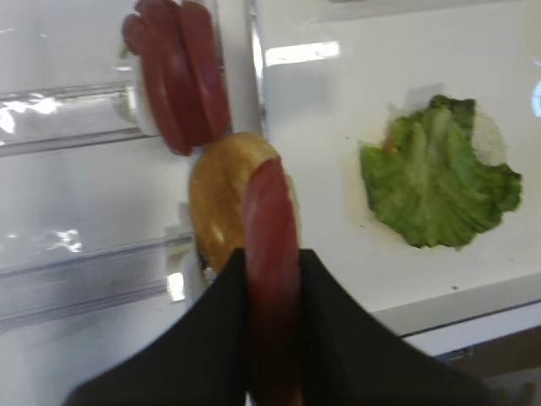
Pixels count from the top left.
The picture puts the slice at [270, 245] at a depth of 10 cm.
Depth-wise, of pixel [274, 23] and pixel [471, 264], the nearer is pixel [274, 23].
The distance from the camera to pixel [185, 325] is 8 cm.
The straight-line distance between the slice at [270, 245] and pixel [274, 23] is 20 cm.
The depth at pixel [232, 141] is 21 cm.
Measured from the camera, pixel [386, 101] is 28 cm away.
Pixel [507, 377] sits 33 cm from the camera.
